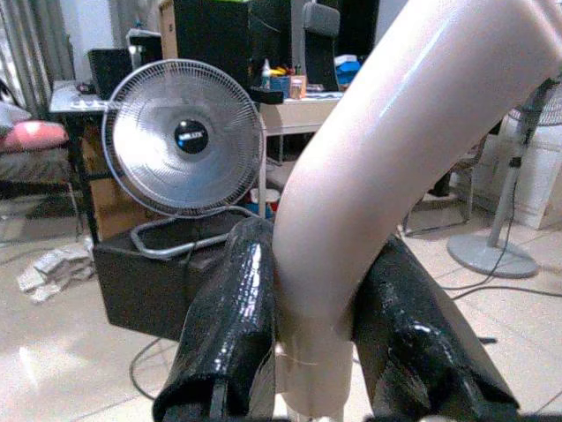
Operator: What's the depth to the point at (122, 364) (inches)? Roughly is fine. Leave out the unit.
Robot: 38
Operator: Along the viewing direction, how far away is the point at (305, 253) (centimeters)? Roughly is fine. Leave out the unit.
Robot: 7
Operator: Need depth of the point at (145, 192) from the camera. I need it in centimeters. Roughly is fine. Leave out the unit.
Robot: 91
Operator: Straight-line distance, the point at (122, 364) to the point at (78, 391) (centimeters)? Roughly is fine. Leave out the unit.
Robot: 11
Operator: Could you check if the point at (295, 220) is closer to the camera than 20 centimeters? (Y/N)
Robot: Y
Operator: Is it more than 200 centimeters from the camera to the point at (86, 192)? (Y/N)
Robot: N
